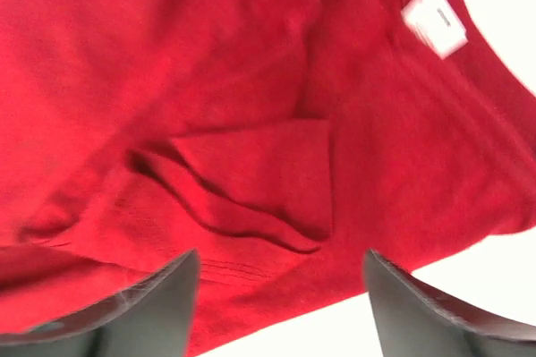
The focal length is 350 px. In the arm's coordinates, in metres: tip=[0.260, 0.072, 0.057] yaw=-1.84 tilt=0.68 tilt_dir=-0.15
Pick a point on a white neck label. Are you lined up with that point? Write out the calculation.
White neck label: pixel (436, 22)
Going straight down, the gripper lands at: (287, 236)
Offset right in the picture: about 0.069 m
Offset up in the picture: about 0.104 m
Picture right, in the arm's axes = (cos(yaw), sin(yaw)) = (cos(-1.84), sin(-1.84)) = (-0.266, -0.964)
Picture up, in the arm's axes = (-sin(yaw), cos(yaw)) = (0.964, -0.266)
Move = offset right * picture right + offset up * picture up = 0.069 * (-0.266, -0.964) + 0.104 * (0.964, -0.266) = (0.082, -0.094) m
Target = tip + move = (0.260, 0.072) + (0.082, -0.094) = (0.342, -0.022) m
Distance to move = sqrt(0.082^2 + (-0.094)^2) = 0.125 m
Lined up (within 0.02 m)? 0.125 >= 0.02, so no
